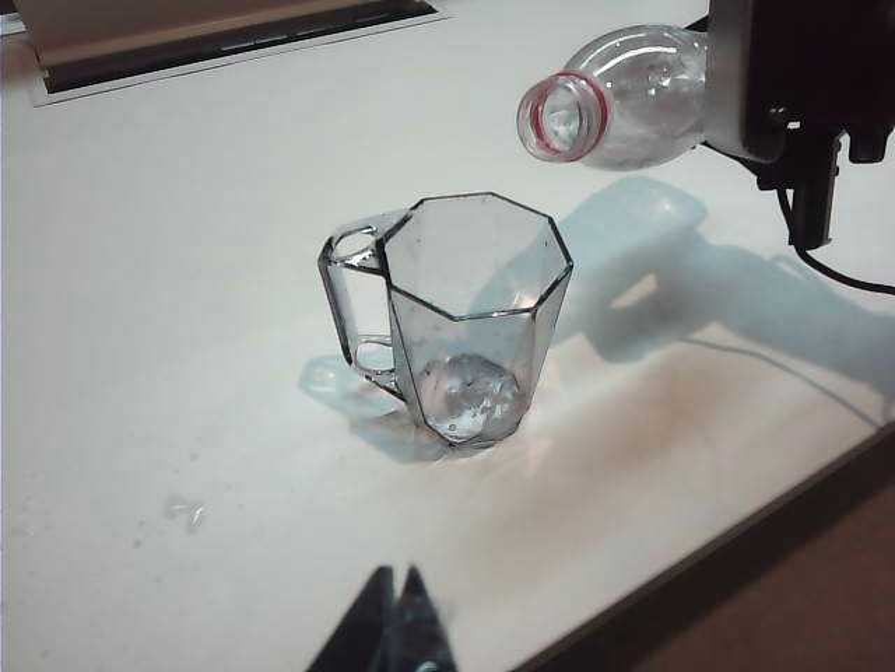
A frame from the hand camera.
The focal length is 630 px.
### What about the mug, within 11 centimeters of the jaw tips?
No.

